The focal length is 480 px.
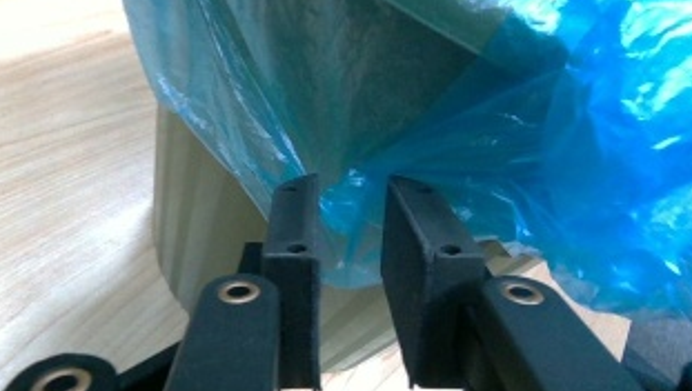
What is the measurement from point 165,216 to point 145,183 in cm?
7.7

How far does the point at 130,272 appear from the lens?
0.753 feet

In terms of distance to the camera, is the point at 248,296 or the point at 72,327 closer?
the point at 248,296

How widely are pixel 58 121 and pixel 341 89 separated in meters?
0.23

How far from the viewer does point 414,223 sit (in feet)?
0.28

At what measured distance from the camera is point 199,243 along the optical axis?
0.613ft

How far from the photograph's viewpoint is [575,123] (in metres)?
0.08

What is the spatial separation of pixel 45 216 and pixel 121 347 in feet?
0.26

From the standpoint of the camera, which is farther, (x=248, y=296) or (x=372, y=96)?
(x=372, y=96)

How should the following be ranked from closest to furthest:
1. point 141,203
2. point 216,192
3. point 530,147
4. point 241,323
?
point 241,323, point 530,147, point 216,192, point 141,203

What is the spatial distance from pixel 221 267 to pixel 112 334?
0.224 feet

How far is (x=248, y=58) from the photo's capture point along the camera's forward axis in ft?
0.38

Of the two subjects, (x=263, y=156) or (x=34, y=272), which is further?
(x=34, y=272)

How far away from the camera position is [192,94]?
130mm

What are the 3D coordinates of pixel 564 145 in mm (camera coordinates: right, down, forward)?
(37, -8, 85)

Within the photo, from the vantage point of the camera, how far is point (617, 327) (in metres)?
0.35

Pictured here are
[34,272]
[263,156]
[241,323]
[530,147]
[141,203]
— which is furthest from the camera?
[141,203]

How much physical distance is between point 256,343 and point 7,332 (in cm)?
18.8

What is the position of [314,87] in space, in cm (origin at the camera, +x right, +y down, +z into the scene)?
(-0.7, -2.5, 11.2)

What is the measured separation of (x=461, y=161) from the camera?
93 mm

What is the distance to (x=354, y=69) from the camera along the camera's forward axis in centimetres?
10.6

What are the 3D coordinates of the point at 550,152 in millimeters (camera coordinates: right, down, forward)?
(35, -7, 86)

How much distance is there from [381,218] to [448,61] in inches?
1.56
